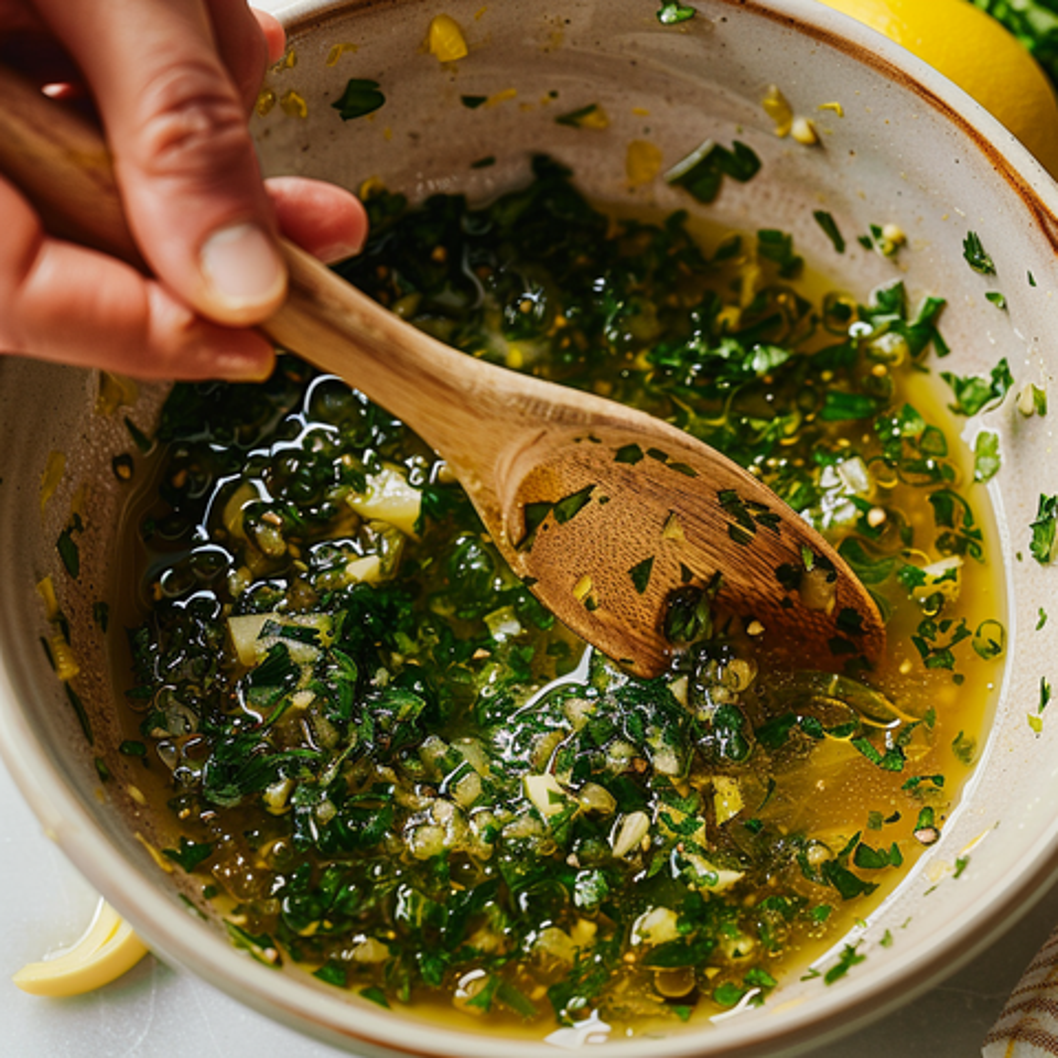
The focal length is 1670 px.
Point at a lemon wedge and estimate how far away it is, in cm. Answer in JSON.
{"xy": [87, 959], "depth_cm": 31.0}
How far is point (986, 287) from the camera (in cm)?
33.3
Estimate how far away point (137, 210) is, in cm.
23.9
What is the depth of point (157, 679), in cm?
31.6
